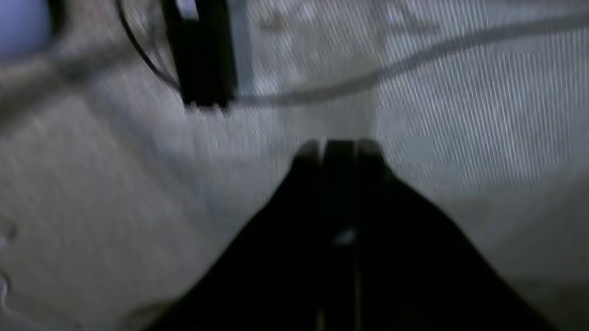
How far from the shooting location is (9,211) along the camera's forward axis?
95.3 centimetres

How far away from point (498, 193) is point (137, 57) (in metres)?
0.58

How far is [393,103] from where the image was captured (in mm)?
665

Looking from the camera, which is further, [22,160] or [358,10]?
[22,160]

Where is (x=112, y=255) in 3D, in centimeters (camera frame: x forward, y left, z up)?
(100.2, 35.3, -18.2)

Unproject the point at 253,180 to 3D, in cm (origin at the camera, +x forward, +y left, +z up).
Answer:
(80.8, 6.3, -2.5)

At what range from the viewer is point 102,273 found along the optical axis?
1.05 meters

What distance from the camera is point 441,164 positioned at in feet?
2.36

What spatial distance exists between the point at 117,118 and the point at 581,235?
795 mm

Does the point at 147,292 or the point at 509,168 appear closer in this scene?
the point at 509,168

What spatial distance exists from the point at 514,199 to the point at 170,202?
59.4cm

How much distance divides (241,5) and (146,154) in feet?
1.02

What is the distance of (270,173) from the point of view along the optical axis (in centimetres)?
79.3

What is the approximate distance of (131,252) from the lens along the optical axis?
3.233 feet

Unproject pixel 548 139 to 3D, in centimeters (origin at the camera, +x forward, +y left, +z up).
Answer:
(65.5, -37.8, 4.0)

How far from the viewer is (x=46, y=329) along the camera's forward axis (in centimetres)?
124.2

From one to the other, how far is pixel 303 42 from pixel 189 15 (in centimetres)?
14.0

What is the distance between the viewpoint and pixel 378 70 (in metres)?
0.64

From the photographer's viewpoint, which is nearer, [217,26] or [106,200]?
[217,26]

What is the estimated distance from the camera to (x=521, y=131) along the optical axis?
0.66m

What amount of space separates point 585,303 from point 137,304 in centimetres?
98.5
